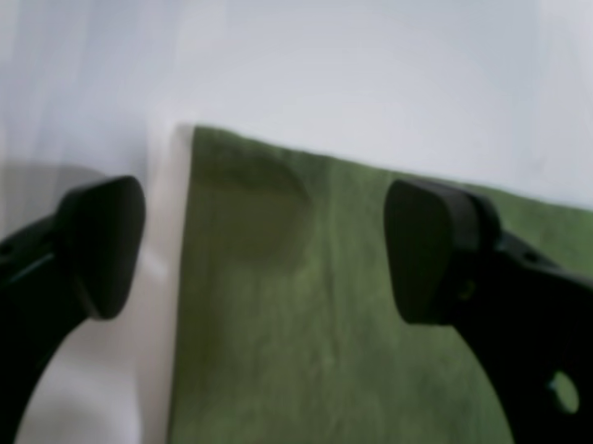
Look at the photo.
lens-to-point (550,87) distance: 20.6 cm
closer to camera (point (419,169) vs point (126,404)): point (126,404)
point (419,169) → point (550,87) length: 11.2 cm
